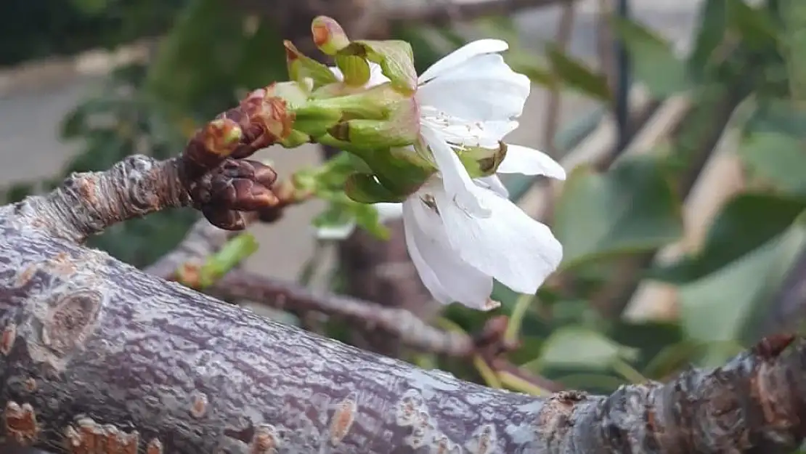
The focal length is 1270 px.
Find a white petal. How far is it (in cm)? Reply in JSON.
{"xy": [503, 242], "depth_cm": 14.6}
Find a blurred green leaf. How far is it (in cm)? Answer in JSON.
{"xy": [616, 211], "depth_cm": 29.9}
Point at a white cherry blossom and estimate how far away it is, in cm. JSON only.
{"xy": [464, 204], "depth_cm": 14.1}
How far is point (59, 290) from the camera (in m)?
0.126
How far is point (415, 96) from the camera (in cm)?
14.6
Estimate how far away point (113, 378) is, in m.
0.123
